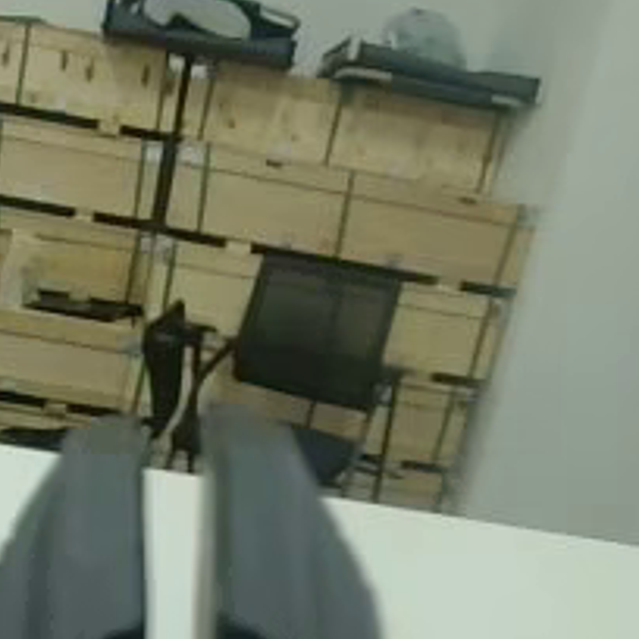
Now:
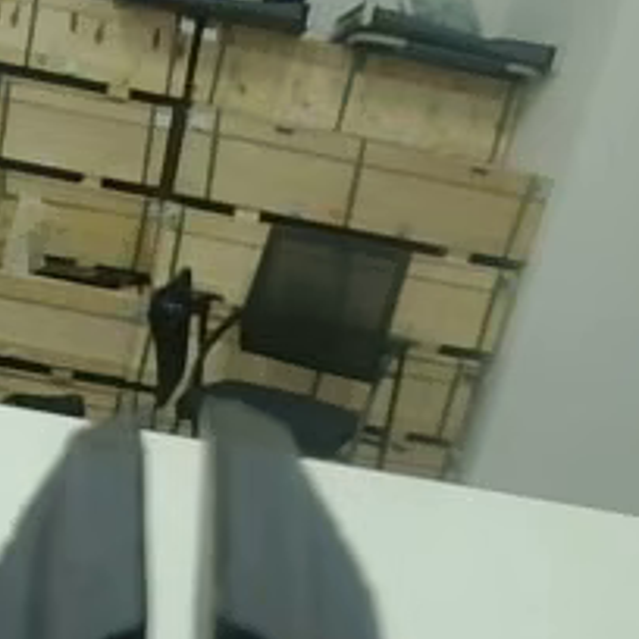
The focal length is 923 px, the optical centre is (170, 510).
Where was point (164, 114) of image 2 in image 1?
[154, 149]
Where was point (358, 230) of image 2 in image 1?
[349, 260]
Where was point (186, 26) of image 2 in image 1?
[175, 63]
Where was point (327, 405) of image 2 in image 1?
[322, 434]
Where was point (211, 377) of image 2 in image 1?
[206, 407]
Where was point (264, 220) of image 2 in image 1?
[255, 252]
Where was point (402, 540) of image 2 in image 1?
[403, 577]
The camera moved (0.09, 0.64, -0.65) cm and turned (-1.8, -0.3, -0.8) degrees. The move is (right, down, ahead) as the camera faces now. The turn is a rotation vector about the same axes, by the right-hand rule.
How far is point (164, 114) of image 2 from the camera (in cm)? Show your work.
Same point in image 1: (154, 149)
Lens distortion: small
Without the rotation = (154, 149) rotated by (1.8, 0.3, 0.8) degrees = (164, 115)
Shift in y = 115 - 114 = 1 px, too small to triangulate
Depth ≈ 289.5 cm
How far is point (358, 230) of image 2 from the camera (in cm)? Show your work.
Same point in image 1: (349, 260)
Lens distortion: small
Without the rotation = (349, 260) rotated by (1.8, 0.3, 0.8) degrees = (359, 231)
Shift in x = 359 - 358 = 1 px, too small to triangulate
Depth ≈ 269.4 cm
